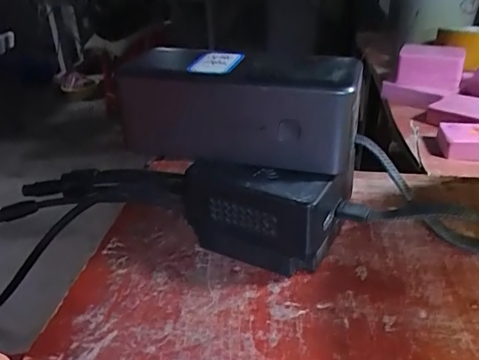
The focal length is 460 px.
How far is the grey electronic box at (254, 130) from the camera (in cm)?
25.2
